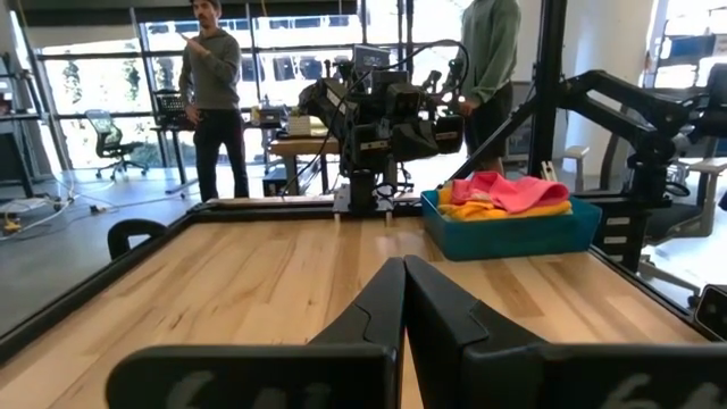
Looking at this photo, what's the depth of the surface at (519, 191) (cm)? About 62cm.
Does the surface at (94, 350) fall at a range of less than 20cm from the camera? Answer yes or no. no
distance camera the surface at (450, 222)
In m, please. Somewhere near 0.55m.
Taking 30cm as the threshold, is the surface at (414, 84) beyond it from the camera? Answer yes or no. yes
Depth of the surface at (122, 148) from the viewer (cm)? Looks like 418cm.
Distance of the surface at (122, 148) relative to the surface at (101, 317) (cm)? approx 455cm
